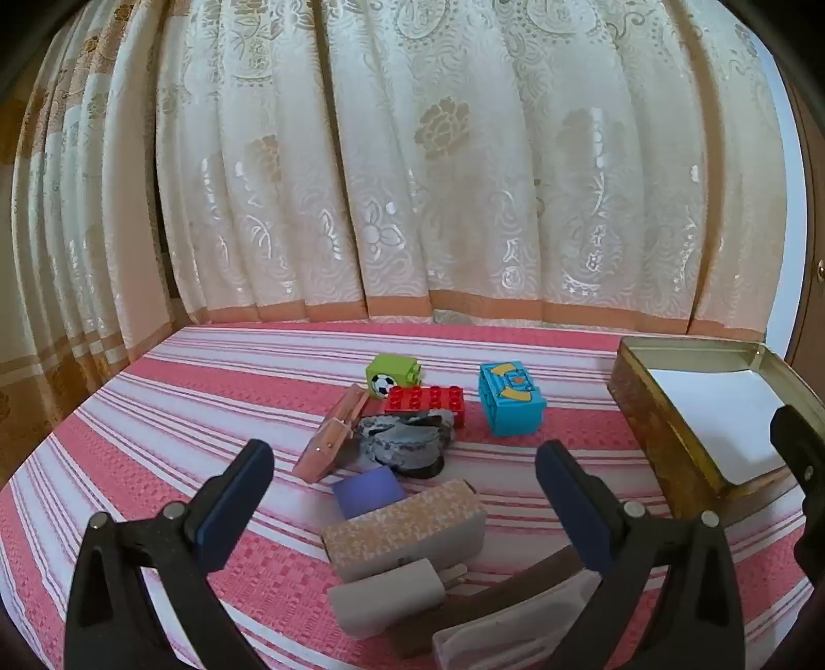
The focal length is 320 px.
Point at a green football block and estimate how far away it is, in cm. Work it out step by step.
Position in the image: (393, 375)
Opposite edges: (366, 382), (418, 362)
Apparent span = √((418 - 366)² + (382 - 362)²) = 56 px
Physical span ≈ 5.0 cm
Depth = focal length · physical span / apparent span = 320 · 5.0 / 56 = 28.6 cm
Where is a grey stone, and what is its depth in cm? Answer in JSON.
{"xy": [408, 444], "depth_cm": 19.2}
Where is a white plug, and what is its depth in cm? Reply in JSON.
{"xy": [390, 596], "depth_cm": 10.1}
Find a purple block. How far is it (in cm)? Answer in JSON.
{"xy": [367, 492], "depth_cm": 17.3}
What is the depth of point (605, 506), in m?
0.063
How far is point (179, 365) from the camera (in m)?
0.376
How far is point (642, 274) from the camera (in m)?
0.341
